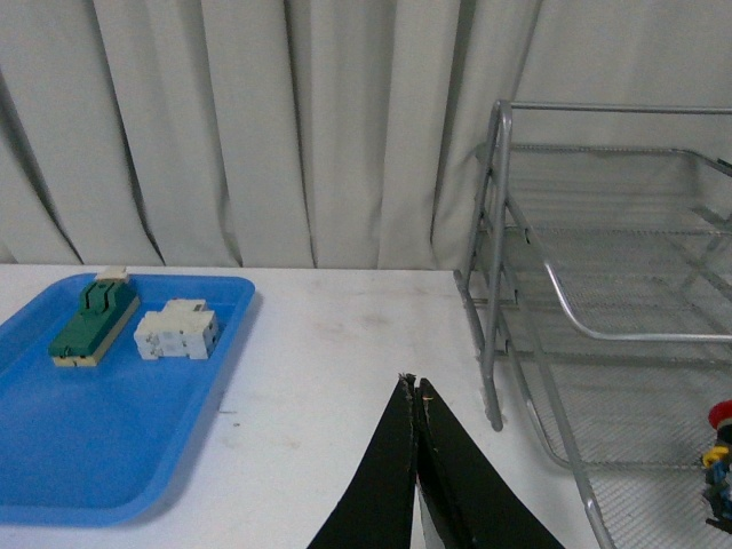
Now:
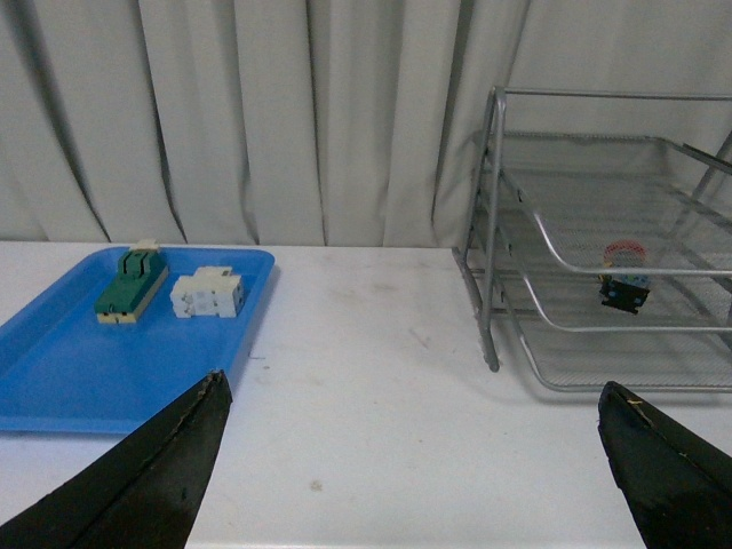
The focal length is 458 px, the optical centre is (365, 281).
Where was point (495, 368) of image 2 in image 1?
[498, 427]
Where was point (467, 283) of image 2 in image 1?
[468, 314]
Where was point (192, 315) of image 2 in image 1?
[160, 356]
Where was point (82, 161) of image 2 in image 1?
[44, 179]
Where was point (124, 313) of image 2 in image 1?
[82, 357]
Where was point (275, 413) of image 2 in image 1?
[241, 486]
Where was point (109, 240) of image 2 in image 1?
[81, 262]
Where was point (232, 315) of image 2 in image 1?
[204, 356]
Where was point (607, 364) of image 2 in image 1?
[629, 421]
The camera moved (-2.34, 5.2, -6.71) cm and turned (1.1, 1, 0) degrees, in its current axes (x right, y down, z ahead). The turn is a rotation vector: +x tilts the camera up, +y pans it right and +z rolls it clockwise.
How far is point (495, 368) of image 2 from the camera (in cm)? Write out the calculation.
In image 1: (498, 427)
Lens distortion: small
Corrected for the turn = (498, 427) rotated by (-1.1, -1, 0) degrees = (490, 436)
Disparity in y = 436 - 368 = 68 px
Pixels from centre = 436 - 281 = 155 px
Depth = (focal length × move down - pixels from centre × move ahead) / disparity = (458 × 5.2 - 155 × (-6.71)) / 68 = (2381.6 - (-1040.05)) / 68 = 3421.65 / 68 = 50.3 cm
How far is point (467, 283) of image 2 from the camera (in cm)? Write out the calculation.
In image 1: (468, 314)
Lens distortion: small
Corrected for the turn = (468, 314) rotated by (-1.1, -1, 0) degrees = (460, 323)
Disparity in y = 323 - 283 = 40 px
Pixels from centre = 323 - 281 = 42 px
Depth = (focal length × move down - pixels from centre × move ahead) / disparity = (458 × 5.2 - 42 × (-6.71)) / 40 = (2381.6 - (-281.82)) / 40 = 2663.42 / 40 = 66.6 cm
